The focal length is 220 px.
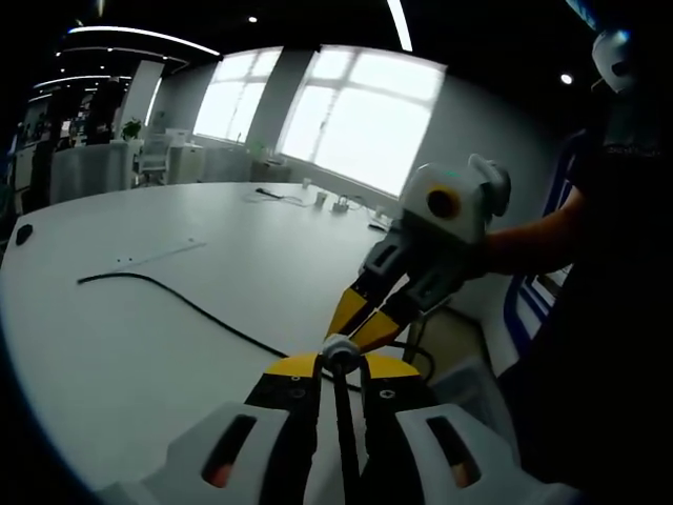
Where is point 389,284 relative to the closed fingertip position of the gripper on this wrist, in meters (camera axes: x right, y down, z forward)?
(0.037, -0.034, 0.065)

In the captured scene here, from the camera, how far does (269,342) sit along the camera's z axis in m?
0.352

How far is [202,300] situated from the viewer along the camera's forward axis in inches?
14.41

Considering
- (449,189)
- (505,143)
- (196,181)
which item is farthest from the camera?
(196,181)

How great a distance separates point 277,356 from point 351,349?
269 mm

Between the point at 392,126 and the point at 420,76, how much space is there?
773 millimetres

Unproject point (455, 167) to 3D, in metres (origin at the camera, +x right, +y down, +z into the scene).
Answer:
(0.091, -0.068, 0.149)

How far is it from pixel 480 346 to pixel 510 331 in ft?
1.781

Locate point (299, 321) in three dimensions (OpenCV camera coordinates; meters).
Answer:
(-0.083, 0.134, 0.429)

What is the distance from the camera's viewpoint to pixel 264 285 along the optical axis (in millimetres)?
490

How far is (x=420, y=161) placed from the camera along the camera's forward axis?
82.67 inches

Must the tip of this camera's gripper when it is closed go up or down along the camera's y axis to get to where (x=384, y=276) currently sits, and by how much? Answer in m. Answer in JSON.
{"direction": "up", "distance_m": 0.041}

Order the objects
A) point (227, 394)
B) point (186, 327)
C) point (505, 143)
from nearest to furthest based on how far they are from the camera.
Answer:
point (227, 394) → point (186, 327) → point (505, 143)

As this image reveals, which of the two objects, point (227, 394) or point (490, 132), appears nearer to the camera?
point (227, 394)

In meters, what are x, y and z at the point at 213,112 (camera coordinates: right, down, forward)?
(-2.365, -2.670, 3.039)

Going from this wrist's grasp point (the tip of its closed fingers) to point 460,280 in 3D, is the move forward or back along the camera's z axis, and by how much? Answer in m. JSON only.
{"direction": "forward", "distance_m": 0.052}

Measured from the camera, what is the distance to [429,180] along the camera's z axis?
153 millimetres

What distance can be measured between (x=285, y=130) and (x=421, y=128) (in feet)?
5.759

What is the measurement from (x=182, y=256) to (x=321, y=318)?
0.373 metres

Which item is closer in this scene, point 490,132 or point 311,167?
point 490,132

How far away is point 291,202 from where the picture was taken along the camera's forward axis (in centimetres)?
124.5

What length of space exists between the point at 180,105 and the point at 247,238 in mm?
5627

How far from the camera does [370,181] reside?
7.922 feet

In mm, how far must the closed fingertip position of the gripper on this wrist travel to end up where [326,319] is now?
361

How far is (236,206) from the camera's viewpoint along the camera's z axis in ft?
2.874

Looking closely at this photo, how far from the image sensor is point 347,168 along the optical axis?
8.128 feet
